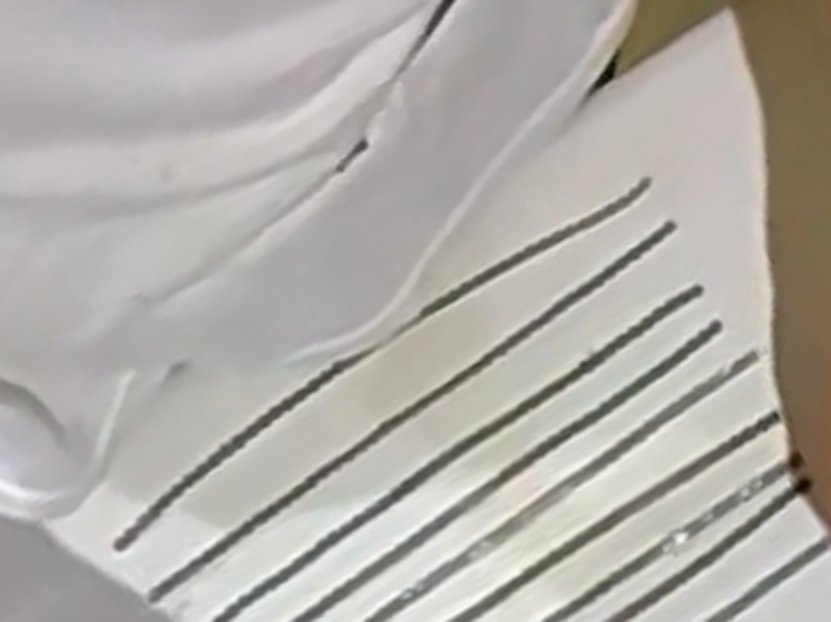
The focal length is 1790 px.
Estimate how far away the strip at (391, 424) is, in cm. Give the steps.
Edges: (122, 550), (624, 198)
Real size: about 22.6 cm
Size in the image = sqrt((624 - 122)^2 + (550 - 198)^2) = 613 px
Depth = focal length * real size / size in the image = 1790 * 22.6 / 613 = 66.0 cm
